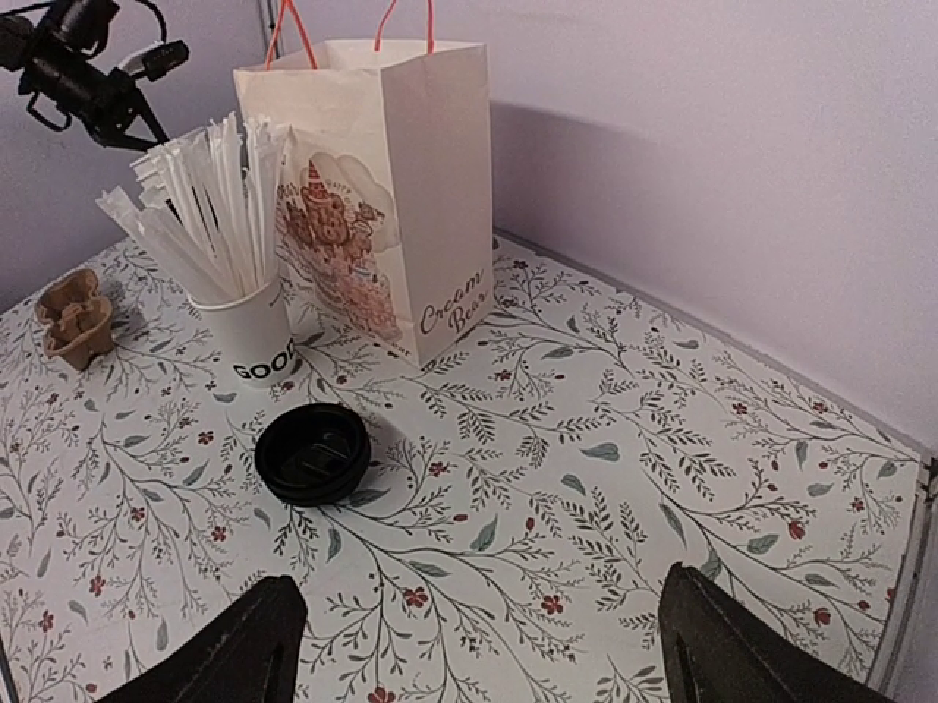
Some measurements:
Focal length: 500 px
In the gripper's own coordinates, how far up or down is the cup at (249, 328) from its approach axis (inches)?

down by 2.6 in

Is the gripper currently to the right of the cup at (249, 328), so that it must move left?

yes

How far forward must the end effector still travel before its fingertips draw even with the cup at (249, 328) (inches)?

roughly 12.0 in

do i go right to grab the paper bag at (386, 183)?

no

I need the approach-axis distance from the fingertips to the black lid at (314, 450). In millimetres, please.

roughly 247 mm

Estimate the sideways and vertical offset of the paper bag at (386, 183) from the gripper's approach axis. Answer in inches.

left by 2.4 in, up by 1.9 in

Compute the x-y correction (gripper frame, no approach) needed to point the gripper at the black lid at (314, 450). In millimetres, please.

left by 125 mm, down by 148 mm

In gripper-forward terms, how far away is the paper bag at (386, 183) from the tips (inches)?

roughly 11.6 in

